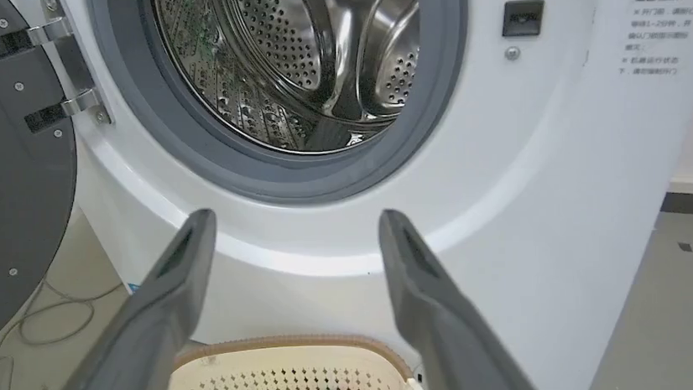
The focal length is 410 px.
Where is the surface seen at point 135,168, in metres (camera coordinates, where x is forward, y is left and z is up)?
(0.467, 0.253, 0.033)

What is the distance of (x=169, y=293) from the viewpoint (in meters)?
0.080

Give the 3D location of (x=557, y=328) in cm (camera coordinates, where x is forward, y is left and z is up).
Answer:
(38.9, -18.6, -11.9)

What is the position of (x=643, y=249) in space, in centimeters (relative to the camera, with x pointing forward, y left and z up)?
(32.2, -21.3, -3.9)

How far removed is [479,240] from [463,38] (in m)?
0.161

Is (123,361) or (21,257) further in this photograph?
(21,257)

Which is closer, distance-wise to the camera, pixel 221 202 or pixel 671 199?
pixel 221 202

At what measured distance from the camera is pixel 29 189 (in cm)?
37.2

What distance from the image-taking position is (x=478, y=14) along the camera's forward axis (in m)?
0.282

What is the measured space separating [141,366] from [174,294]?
0.017 m

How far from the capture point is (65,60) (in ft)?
1.265

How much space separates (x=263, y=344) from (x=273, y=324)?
4.8cm

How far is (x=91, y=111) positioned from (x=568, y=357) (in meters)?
0.545

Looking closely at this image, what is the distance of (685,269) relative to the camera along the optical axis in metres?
0.714

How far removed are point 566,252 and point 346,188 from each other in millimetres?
183

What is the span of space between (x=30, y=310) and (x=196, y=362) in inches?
22.43

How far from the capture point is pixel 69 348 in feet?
2.232

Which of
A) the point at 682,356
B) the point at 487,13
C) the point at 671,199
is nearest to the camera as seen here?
the point at 487,13

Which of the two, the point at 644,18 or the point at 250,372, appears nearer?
the point at 644,18

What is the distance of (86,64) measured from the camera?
39.3cm

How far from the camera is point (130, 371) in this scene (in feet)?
0.207

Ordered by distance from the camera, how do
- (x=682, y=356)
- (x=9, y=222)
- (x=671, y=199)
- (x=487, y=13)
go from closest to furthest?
(x=487, y=13)
(x=9, y=222)
(x=682, y=356)
(x=671, y=199)

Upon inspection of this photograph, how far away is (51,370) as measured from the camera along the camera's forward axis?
64.3 cm
